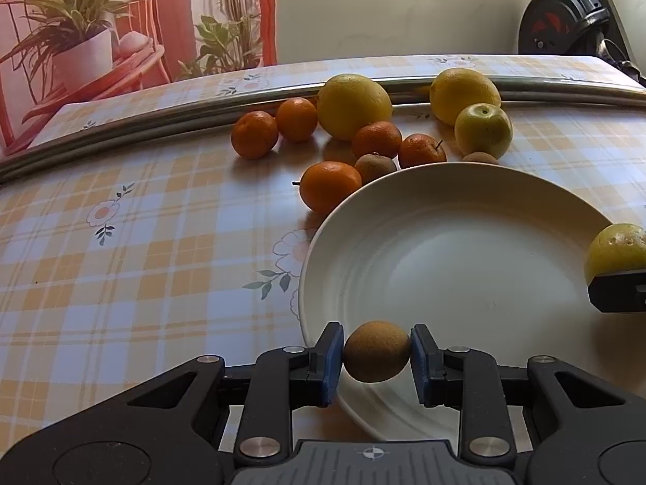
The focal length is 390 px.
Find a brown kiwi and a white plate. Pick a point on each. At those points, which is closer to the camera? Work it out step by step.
Brown kiwi: pixel (377, 349), depth ≈ 13.5 cm
White plate: pixel (475, 251), depth ≈ 23.0 cm
Comparison: 13.5 < 23.0
Answer: brown kiwi
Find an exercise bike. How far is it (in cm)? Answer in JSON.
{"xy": [570, 18], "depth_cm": 100.4}
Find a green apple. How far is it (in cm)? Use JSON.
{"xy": [481, 126], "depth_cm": 27.4}
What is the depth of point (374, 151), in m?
0.271
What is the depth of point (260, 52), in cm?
104.8
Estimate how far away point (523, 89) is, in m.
0.369
